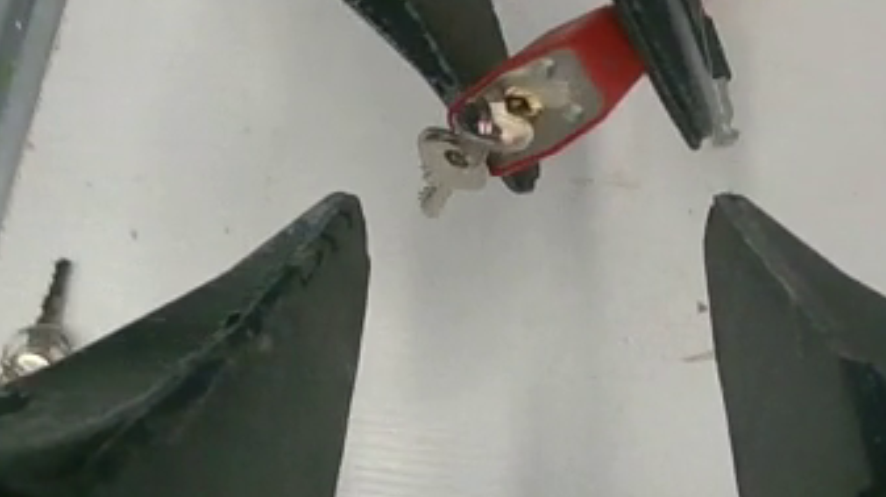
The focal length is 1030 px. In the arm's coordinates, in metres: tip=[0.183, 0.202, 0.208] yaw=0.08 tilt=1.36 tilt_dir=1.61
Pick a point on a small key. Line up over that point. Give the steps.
Small key: at (453, 159)
Where the gripper would land: (432, 432)
Gap right in the image: about -0.009 m (as if seen from straight overhead; perspective puts the point's pixel right of the landing spot)
Gap up in the image: about 0.029 m
Image right, in the arm's axes = (cos(yaw), sin(yaw)) = (cos(0.08), sin(0.08)) = (0.997, 0.080)
Image up, in the arm's axes = (-sin(yaw), cos(yaw)) = (-0.080, 0.997)
Move = gap right * image right + gap up * image up = -0.009 * (0.997, 0.080) + 0.029 * (-0.080, 0.997) = (-0.011, 0.028) m
Goal = tip + move = (0.183, 0.202) + (-0.011, 0.028) = (0.172, 0.230) m
Distance to move = sqrt((-0.011)^2 + 0.028^2) = 0.030 m
Lined up to begin with (within 0.02 m)? 0.030 >= 0.02, so no
